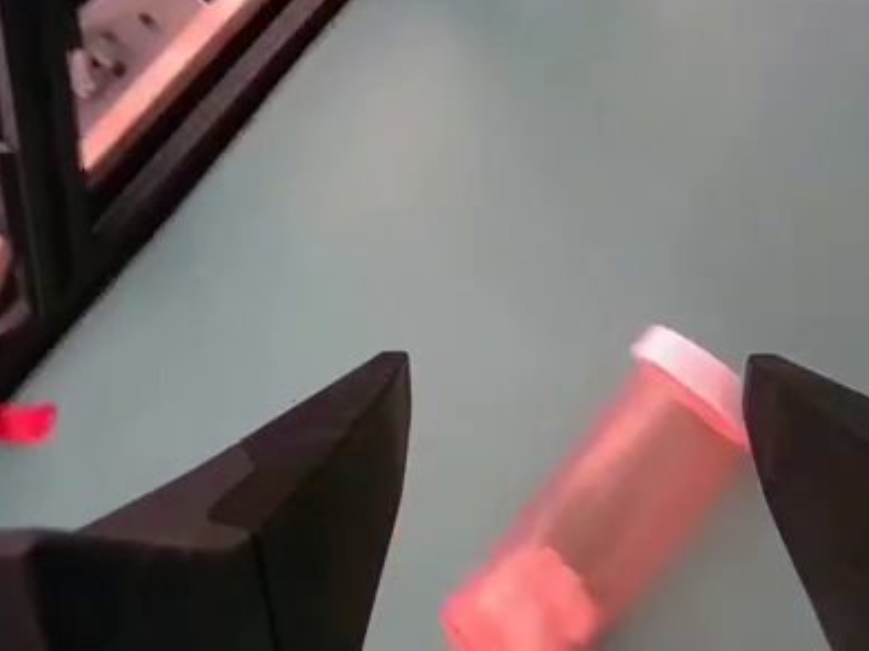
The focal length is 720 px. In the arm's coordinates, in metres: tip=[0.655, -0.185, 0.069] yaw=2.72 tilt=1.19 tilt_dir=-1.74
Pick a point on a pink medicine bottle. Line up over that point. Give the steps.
Pink medicine bottle: at (634, 496)
Spot straight below the gripper: (665, 470)
Gap right in the picture ≈ -0.006 m
Gap up in the picture ≈ -0.004 m
Picture right, in the arm's axes = (cos(yaw), sin(yaw)) = (cos(2.72), sin(2.72)) = (-0.912, 0.409)
Picture up, in the arm's axes = (-sin(yaw), cos(yaw)) = (-0.409, -0.912)
Move = gap right × picture right + gap up × picture up = -0.006 × (-0.912, 0.409) + (-0.004) × (-0.409, -0.912) = (0.007, 0.001) m
Goal = tip + move = (0.655, -0.185) + (0.007, 0.001) = (0.662, -0.184) m
Length of the move = √(0.007² + 0.001²) = 0.007 m
Lined up before the move (within 0.02 m)? 0.007 < 0.02, so yes
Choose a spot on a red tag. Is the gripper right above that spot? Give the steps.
Red tag: at (3, 421)
Spot straight below the gripper: (665, 470)
Gap right in the picture ≈ -0.231 m
Gap up in the picture ≈ 0.071 m
Picture right, in the arm's axes = (cos(yaw), sin(yaw)) = (cos(2.72), sin(2.72)) = (-0.912, 0.409)
Picture up, in the arm's axes = (-sin(yaw), cos(yaw)) = (-0.409, -0.912)
Move = gap right × picture right + gap up × picture up = -0.231 × (-0.912, 0.409) + 0.071 × (-0.409, -0.912) = (0.182, -0.159) m
Goal = tip + move = (0.655, -0.185) + (0.182, -0.159) = (0.837, -0.344) m
Length of the move = √(0.182² + (-0.159)²) = 0.242 m
Lined up (within 0.02 m)? 0.242 ≥ 0.02, so no
